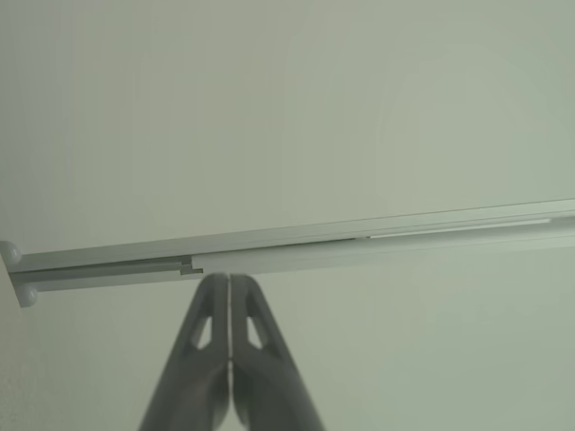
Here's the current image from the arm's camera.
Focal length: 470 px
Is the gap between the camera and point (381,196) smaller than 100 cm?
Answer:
Yes
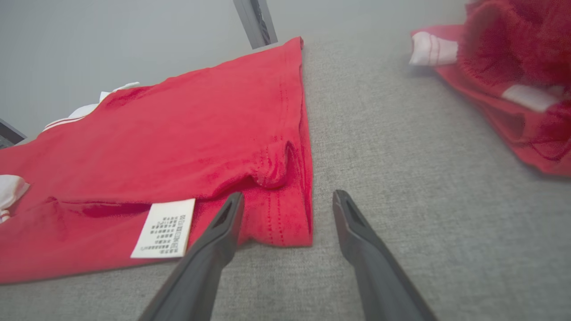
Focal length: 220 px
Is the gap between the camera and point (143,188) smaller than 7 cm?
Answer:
No
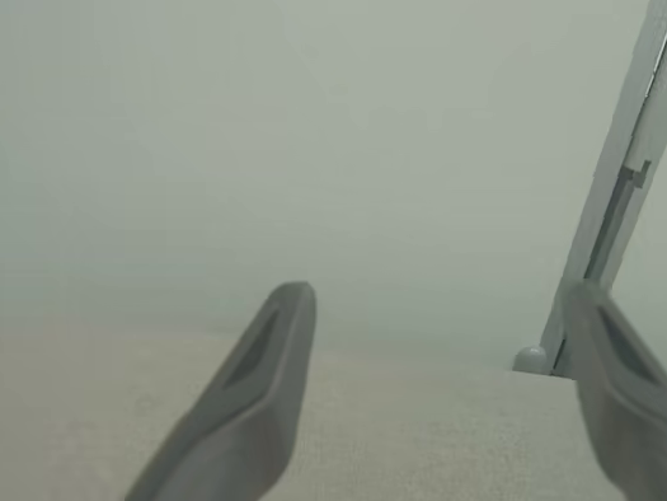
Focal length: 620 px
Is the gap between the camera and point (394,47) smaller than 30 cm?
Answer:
No
